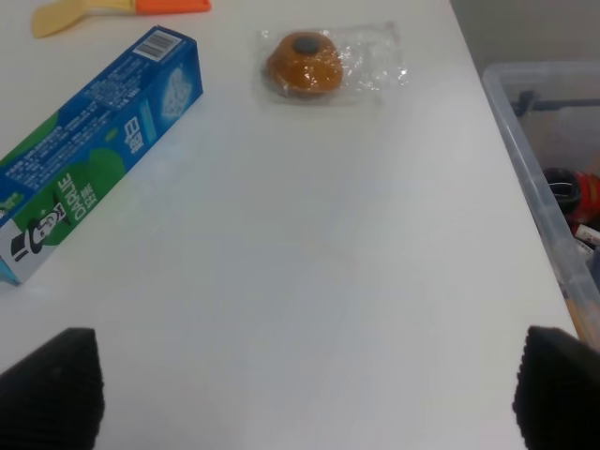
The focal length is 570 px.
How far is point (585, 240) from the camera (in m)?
0.679
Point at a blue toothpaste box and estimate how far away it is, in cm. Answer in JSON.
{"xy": [67, 164], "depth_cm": 40.0}
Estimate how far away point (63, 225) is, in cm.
42.0
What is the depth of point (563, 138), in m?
0.696
